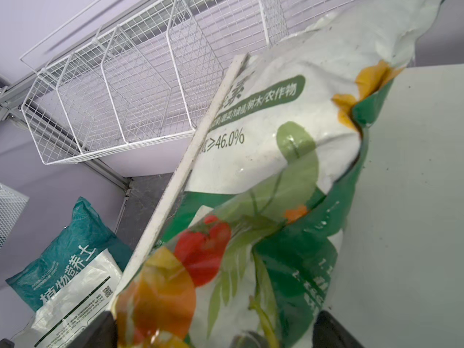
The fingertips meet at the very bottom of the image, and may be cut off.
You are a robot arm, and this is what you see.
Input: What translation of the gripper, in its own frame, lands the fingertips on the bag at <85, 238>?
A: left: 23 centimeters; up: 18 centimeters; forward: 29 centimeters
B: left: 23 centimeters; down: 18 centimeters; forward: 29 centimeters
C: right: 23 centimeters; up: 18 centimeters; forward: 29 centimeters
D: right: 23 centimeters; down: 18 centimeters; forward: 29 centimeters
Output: B
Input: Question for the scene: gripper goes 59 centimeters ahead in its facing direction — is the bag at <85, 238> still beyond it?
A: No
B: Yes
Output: A
